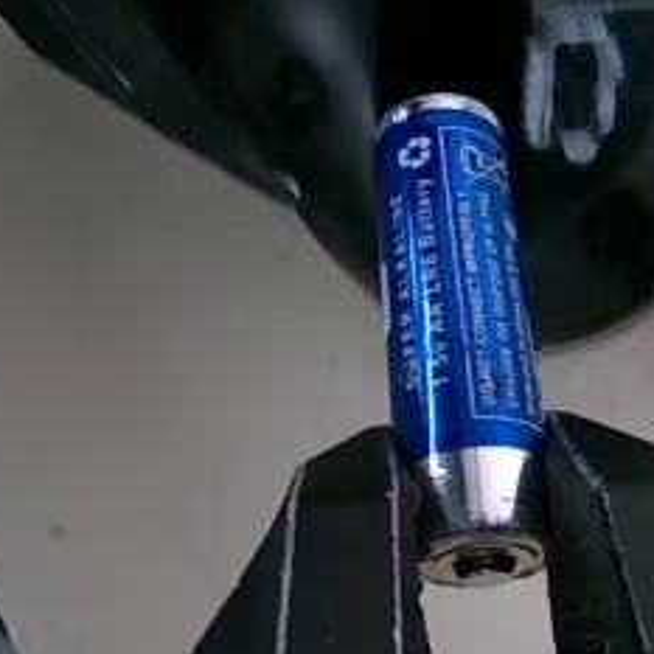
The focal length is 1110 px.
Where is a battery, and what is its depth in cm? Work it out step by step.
Location: (453, 282)
Edge pixels: (387, 347), (532, 331)
Size in the image = √((532 - 387)² + (347 - 331)²) = 146 px
Actual size ≈ 1.4 cm
Depth = focal length · actual size / size in the image = 1110 · 1.4 / 146 = 10.6 cm
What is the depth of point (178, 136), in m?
0.15
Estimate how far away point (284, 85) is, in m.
0.15
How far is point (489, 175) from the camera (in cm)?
11.8
